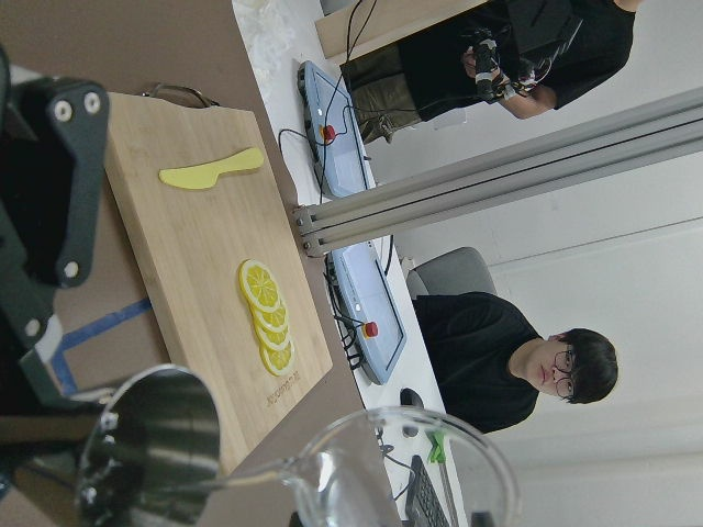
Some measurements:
[request] Does the spot at (233, 313) appear closer to the camera than the seated person at (517, 350) in this picture? Answer yes or no.
[reply] yes
[request] How much distance separates the camera from the spot at (49, 334) in meters? Digits only.
[reply] 0.142
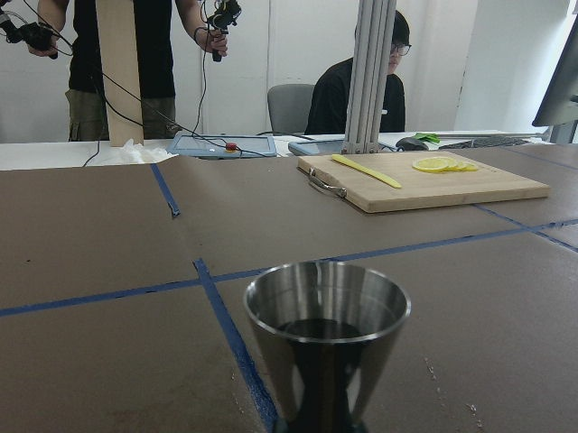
[request] Does the spot at (340, 375) appear closer to the camera than the spot at (311, 195) in this picture? Answer yes or no.
[reply] yes
[request] How much distance separates the camera from the spot at (434, 16) in meters? Digits only.
[reply] 2.596
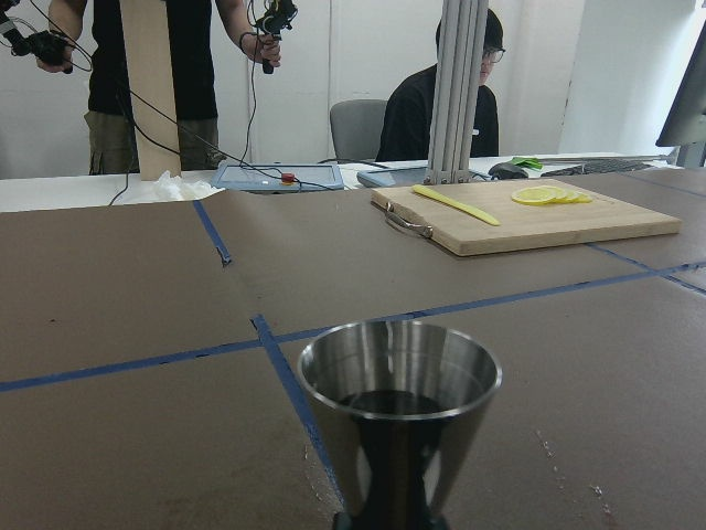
[request] Does the spot at (538, 322) appear closer to the camera than the spot at (530, 170) in this picture? Answer yes or no.
[reply] yes
[request] How much distance separates the camera from the spot at (153, 91) in meters? Digits only.
[reply] 1.181
